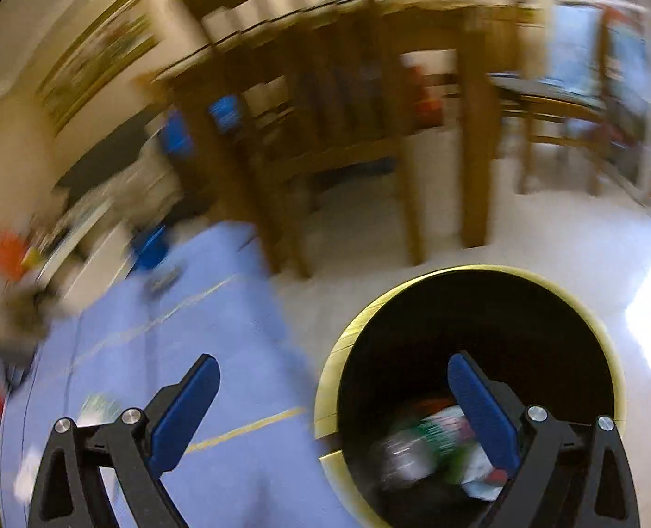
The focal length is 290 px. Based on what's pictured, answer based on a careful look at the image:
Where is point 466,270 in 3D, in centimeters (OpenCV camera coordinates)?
(12.6, 0.5, 23.3)

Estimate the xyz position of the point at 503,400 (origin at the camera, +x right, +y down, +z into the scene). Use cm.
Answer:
(5.6, 4.2, 6.9)

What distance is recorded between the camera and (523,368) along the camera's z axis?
0.24 m

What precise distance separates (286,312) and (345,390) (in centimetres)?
67.1

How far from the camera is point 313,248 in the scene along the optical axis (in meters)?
1.05

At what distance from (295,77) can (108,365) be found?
1.994ft

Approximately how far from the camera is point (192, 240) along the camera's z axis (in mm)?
365

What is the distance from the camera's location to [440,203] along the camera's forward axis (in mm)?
1049

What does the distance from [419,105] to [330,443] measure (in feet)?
6.56

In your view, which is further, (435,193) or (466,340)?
(435,193)

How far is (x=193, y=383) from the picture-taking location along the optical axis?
3.43 inches

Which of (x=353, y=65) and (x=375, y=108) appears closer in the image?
(x=353, y=65)

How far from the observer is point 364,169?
1440mm

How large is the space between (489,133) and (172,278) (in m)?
0.74

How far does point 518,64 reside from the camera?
99.9cm

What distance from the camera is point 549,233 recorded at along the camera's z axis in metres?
0.78

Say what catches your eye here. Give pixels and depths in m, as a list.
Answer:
- dark bin [467,300]: 0.247 m
